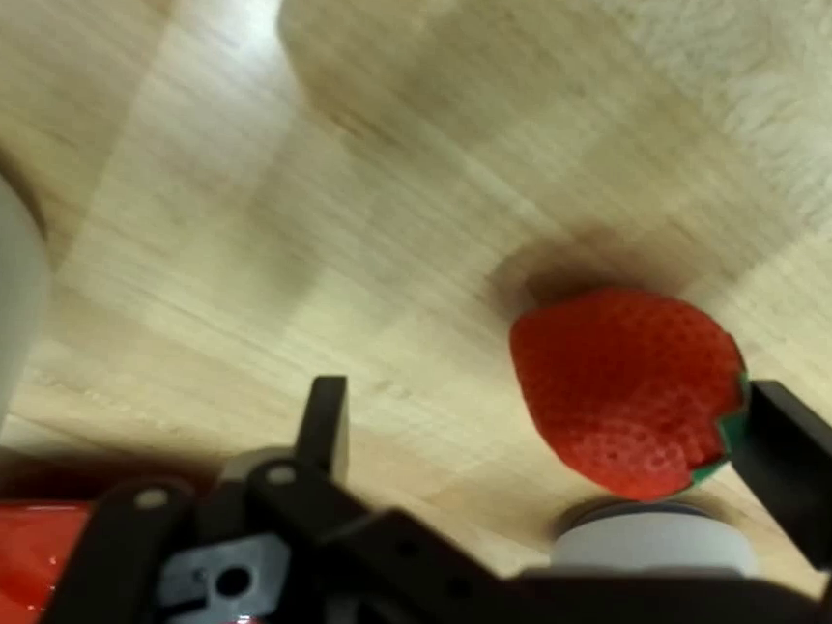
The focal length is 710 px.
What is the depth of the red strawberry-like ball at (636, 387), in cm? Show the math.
True size ≈ 4.5 cm
Edge pixels: (601, 287), (674, 494)
Size in the image = √((674 - 601)² + (494 - 287)²) = 219 px
Distance from the camera = focal length × true size / size in the image = 710 × 4.5 / 219 = 14.6 cm
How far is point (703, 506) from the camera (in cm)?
24.3
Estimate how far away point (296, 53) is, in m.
0.120
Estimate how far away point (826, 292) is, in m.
0.156
